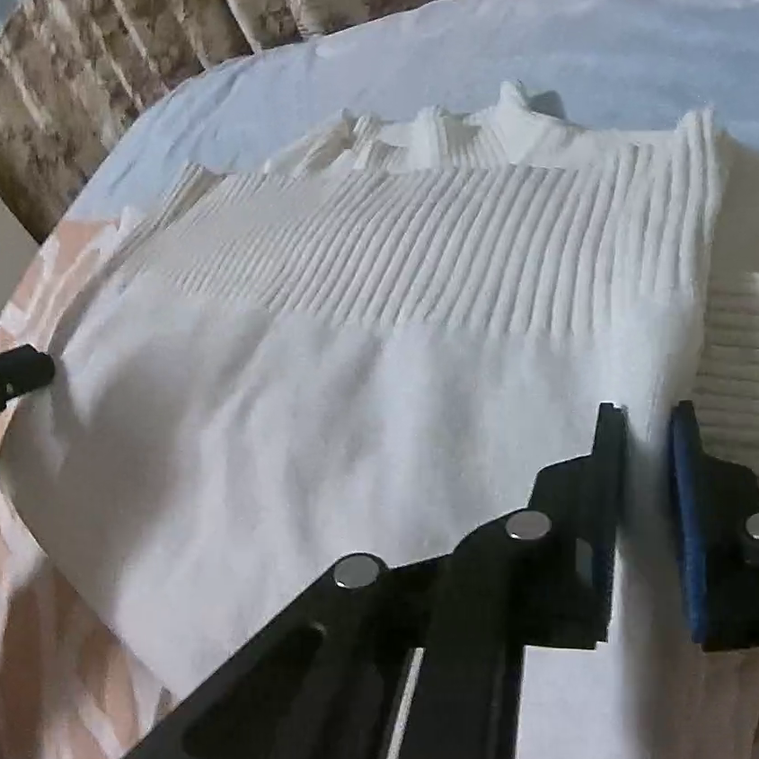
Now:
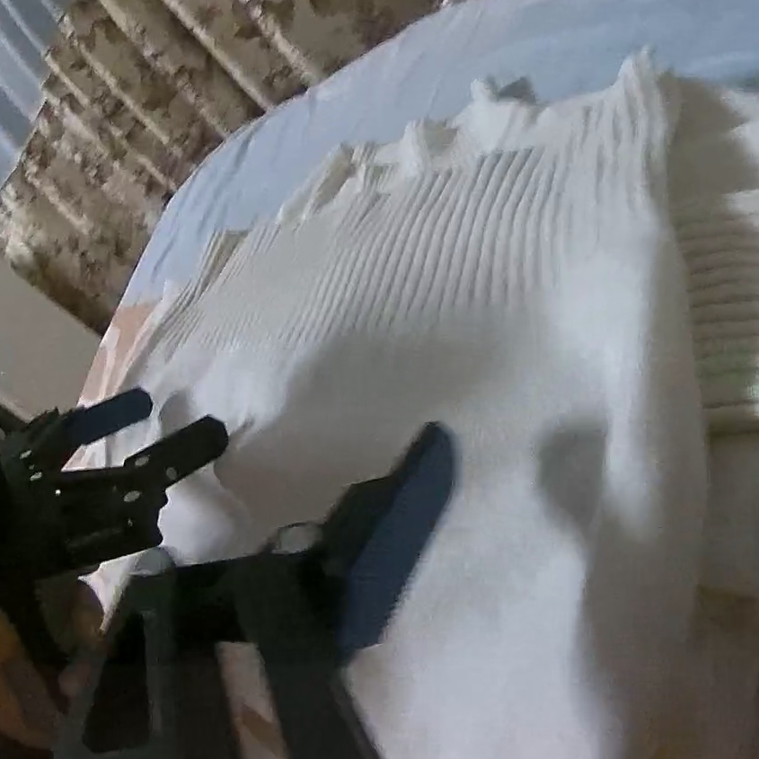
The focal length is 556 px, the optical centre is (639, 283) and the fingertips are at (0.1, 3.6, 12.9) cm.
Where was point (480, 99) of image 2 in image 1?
[508, 103]
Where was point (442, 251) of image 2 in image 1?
[460, 255]
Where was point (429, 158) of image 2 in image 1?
[447, 151]
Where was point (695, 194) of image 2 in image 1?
[736, 266]
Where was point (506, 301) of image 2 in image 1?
[525, 327]
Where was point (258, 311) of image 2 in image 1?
[233, 263]
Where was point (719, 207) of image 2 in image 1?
[757, 285]
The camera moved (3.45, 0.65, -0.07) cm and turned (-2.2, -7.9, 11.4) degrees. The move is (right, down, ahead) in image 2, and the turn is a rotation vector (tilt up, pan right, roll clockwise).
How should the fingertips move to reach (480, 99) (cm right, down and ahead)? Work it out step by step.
Match in image 1: (508, 103)
Lens distortion: large, but it has little effect on this depth
Corrected for the turn = (508, 103) rotated by (2.2, 7.9, -11.4) degrees = (551, 106)
Shift in x = 551 - 480 = 71 px
Pixels from centre = 551 - 639 = -88 px
Depth = (focal length * move right - pixels from centre * move ahead) / shift = (556 * 3.45 - (-88) * (-0.07)) / 71 = (1918.2 - 6.16) / 71 = 1912.04 / 71 = 26.9 cm
Right of the camera ≈ -8.3 cm
Down from the camera ≈ -9.6 cm
Offset = (right, down, depth) - fingertips = (-8.3, -9.6, 26.9) - (0.1, 3.6, 12.9) = (-8.4, -13.2, 14.0) cm
Between the fingers? no
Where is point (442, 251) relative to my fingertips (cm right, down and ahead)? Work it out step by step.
Match in image 1: (460, 255)
Lens distortion: small
Corrected for the turn = (460, 255) rotated by (2.2, 7.9, -11.4) degrees = (537, 262)
Shift in x = 537 - 442 = 95 px
Pixels from centre = 537 - 639 = -102 px
Depth = (focal length * move right - pixels from centre * move ahead) / shift = (556 * 3.45 - (-102) * (-0.07)) / 95 = (1918.2 - 7.14) / 95 = 1911.06 / 95 = 20.1 cm
Right of the camera ≈ -7.5 cm
Down from the camera ≈ -1.2 cm
Offset = (right, down, depth) - fingertips = (-7.5, -1.2, 20.1) - (0.1, 3.6, 12.9) = (-7.6, -4.8, 7.2) cm
Between the fingers? no
